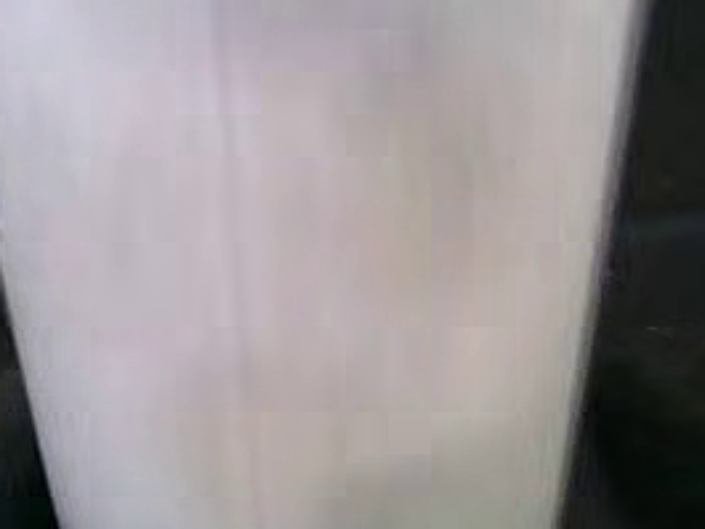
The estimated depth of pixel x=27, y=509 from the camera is 7.2 cm.
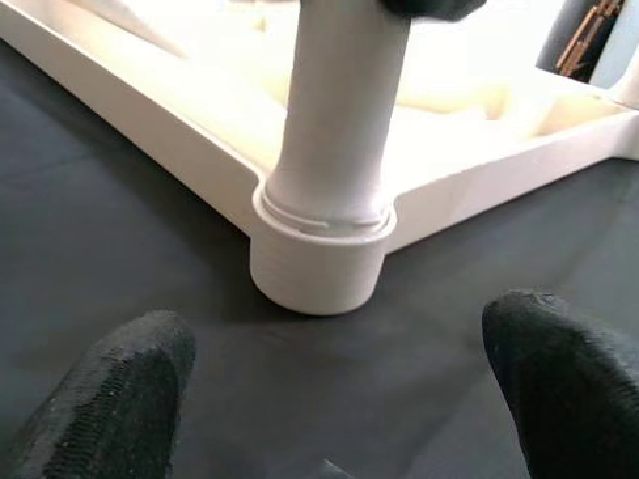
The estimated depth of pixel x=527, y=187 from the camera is 33.5 cm.
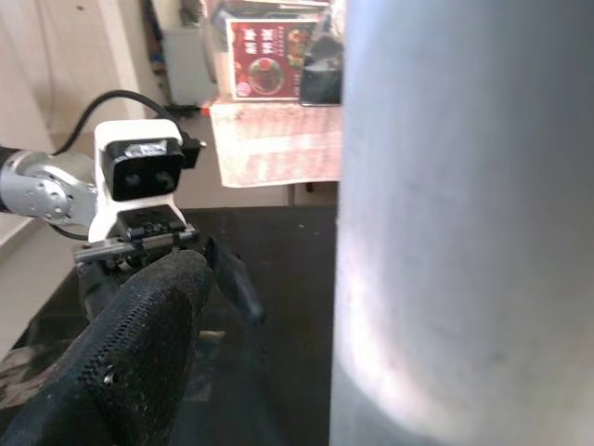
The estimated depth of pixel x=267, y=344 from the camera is 30.3 cm.
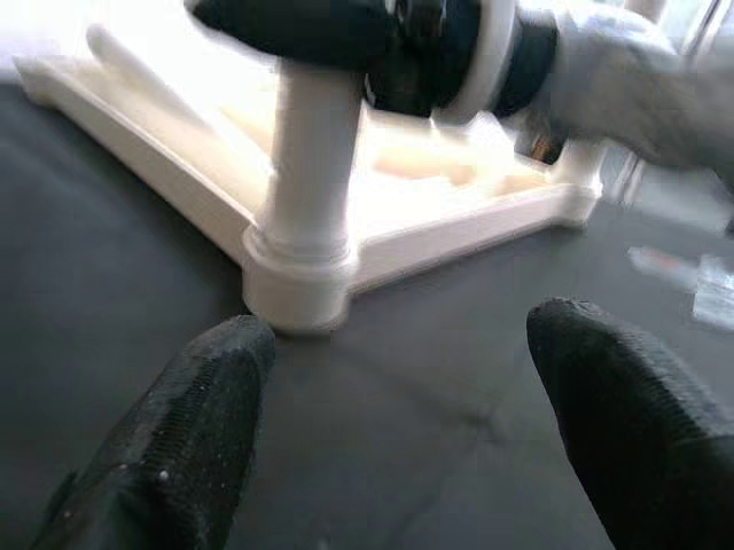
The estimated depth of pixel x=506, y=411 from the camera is 22.6 cm.
